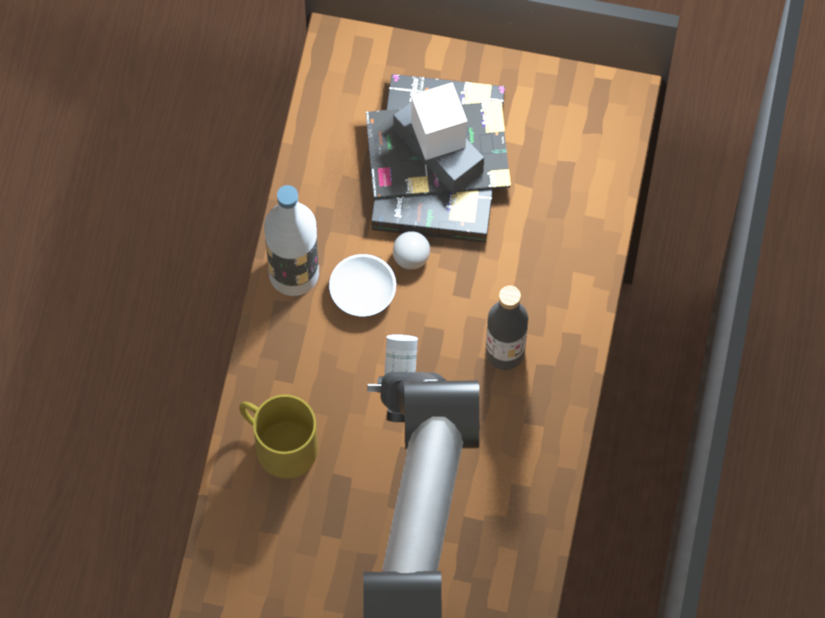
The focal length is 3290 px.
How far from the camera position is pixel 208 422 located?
19.171 ft

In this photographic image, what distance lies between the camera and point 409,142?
5.01 meters

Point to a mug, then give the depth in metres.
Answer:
[283, 434], 4.906 metres

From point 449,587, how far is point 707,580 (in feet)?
3.37

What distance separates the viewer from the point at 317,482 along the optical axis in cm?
488.4

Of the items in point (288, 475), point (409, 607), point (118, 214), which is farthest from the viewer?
point (118, 214)

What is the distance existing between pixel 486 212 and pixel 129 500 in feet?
3.64

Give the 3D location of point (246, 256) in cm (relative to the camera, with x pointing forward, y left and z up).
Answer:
(595.9, 30.1, 9.6)

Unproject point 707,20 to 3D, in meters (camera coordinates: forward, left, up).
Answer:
(6.133, -0.550, 0.538)

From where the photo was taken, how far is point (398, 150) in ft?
16.49

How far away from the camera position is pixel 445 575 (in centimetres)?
483.2

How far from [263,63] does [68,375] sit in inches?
27.72

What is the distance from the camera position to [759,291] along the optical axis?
19.476ft

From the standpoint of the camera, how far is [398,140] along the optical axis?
503.4cm

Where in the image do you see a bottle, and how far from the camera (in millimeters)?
[507, 331], 4809 millimeters

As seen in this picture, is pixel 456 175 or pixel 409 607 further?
pixel 456 175

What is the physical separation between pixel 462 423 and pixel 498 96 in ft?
2.75

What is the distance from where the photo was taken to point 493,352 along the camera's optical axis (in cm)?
490.0

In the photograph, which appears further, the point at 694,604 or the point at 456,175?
the point at 456,175
